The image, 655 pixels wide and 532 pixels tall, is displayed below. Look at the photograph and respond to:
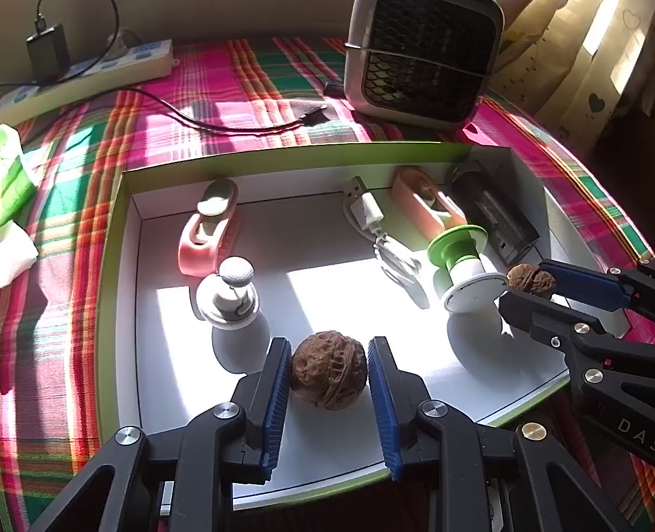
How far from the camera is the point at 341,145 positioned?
6.60 inches

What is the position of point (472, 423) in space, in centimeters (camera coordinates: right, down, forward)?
(3.6, 4.0, 7.1)

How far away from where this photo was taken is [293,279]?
0.509 ft

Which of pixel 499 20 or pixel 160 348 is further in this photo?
pixel 499 20

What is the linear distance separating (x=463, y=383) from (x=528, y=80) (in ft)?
2.337

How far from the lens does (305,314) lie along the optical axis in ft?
0.477

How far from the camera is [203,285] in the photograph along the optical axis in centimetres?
12.8

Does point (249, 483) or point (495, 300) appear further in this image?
point (495, 300)

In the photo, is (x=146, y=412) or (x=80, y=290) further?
(x=80, y=290)

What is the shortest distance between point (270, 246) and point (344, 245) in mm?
38

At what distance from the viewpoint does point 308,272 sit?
0.158 metres

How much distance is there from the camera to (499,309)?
0.485ft

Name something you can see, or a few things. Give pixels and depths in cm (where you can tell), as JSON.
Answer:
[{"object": "round white knob", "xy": [229, 294], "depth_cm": 12.5}, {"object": "plaid-covered counter", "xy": [70, 155], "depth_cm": 19.4}, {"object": "power strip", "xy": [114, 69], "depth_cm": 25.0}, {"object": "white USB cable", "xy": [370, 219]}, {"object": "shallow white tray", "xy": [129, 273], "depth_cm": 13.3}]

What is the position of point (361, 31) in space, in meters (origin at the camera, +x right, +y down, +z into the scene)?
(0.025, -0.173, 0.199)

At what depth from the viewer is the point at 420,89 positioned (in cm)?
22.5

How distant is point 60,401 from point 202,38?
514 mm

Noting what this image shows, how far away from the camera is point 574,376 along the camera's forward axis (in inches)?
3.52

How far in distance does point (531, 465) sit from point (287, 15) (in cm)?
57.5
